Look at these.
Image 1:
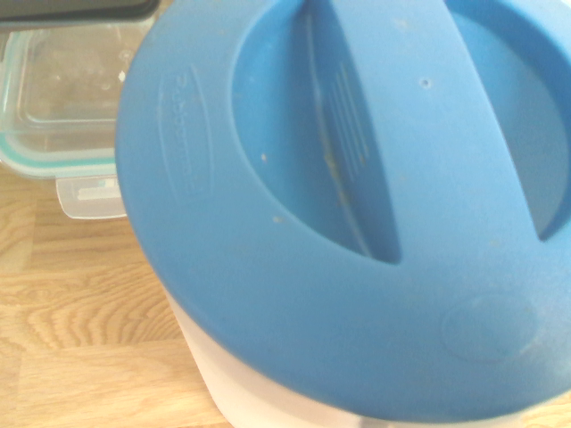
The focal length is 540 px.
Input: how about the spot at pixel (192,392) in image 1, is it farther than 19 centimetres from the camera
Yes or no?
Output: yes
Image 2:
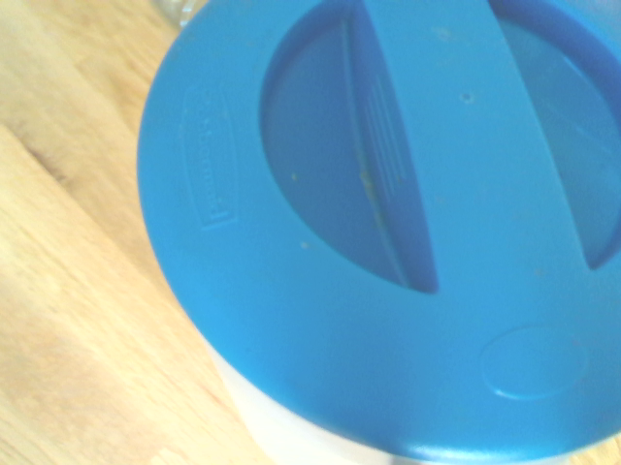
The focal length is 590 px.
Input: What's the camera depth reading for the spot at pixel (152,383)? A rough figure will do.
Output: about 35 centimetres
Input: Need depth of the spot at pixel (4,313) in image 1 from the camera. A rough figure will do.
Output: about 33 centimetres
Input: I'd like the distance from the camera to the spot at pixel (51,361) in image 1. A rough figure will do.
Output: about 32 centimetres
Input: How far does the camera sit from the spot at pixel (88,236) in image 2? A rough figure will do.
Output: about 34 centimetres
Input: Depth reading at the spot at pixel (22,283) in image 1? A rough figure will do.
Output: about 34 centimetres
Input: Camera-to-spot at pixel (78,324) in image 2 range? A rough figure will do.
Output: about 34 centimetres
